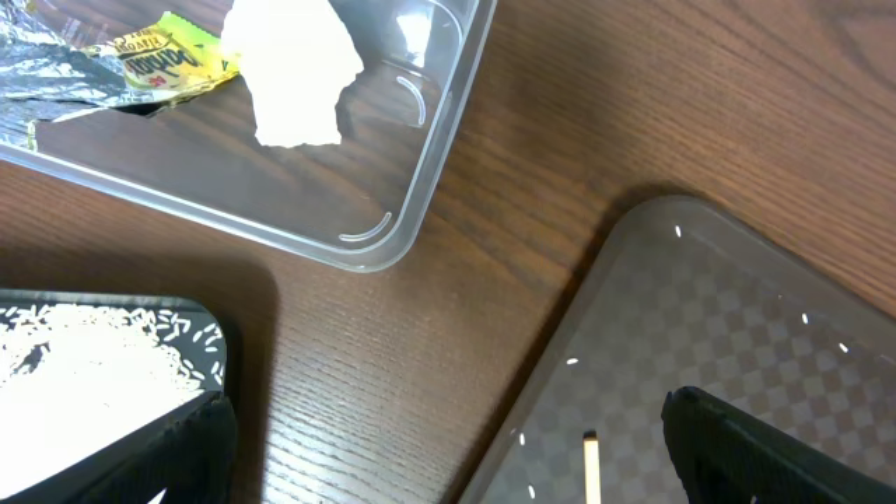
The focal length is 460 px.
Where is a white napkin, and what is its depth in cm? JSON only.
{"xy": [284, 35], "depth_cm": 22.0}
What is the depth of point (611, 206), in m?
0.272
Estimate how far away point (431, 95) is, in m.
0.267
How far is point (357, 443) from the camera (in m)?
0.246
